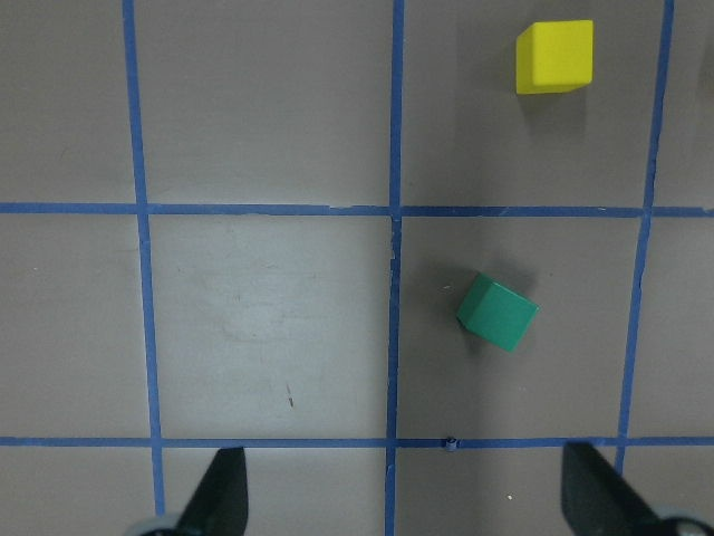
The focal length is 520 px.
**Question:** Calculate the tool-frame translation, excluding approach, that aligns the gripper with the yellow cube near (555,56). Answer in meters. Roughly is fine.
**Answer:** The in-plane displacement from the gripper axis to the yellow cube near (555,56) amounts to 0.14 m right and 0.20 m up.

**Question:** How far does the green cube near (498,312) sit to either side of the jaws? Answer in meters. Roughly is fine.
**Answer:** 0.11 m right to line up with the green cube near (498,312).

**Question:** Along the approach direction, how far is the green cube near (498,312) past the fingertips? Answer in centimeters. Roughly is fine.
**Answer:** 30 cm in the pointing direction.

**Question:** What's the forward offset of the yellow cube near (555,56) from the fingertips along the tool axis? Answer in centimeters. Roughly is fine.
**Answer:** 29 cm or so.

